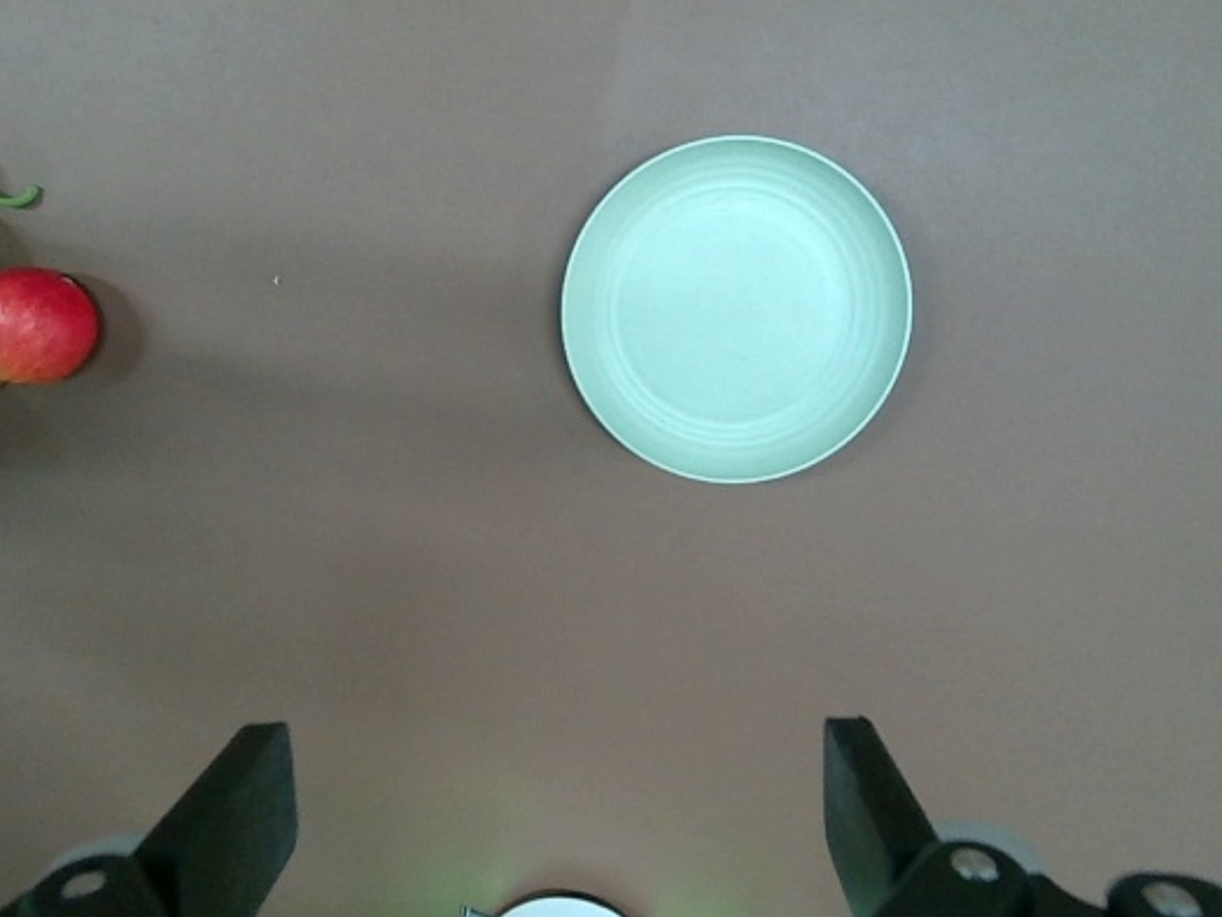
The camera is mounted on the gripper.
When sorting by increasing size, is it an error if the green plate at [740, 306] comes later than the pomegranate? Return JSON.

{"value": "no"}

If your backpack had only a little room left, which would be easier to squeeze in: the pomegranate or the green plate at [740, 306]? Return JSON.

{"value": "the pomegranate"}

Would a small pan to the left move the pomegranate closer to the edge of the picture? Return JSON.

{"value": "no"}

